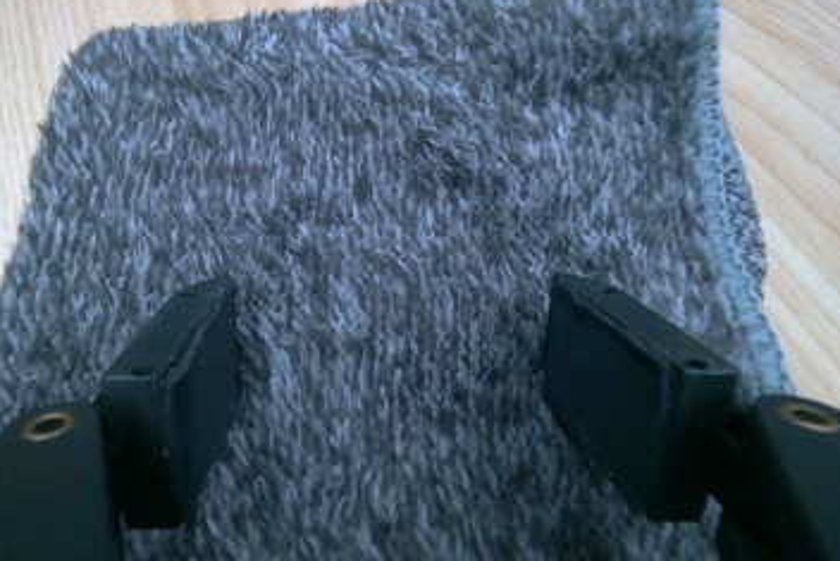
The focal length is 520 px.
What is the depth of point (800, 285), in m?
0.126
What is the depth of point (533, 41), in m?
0.130
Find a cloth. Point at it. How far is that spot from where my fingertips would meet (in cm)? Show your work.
Where the fingertips would meet: at (390, 314), depth: about 11.2 cm
Cloth: at (383, 227), depth: about 11.0 cm
Forward = object depth - fingertip depth = 11.0 - 11.2 = -0.2 cm
Right of the fingertips: about -0.2 cm
Down from the fingertips: about -1.8 cm
Straight-line distance = sqrt(forward^2 + right^2 + down^2) = sqrt((-0.2)^2 + (-0.2)^2 + (-1.8)^2) = 1.8 cm
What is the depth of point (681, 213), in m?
0.109
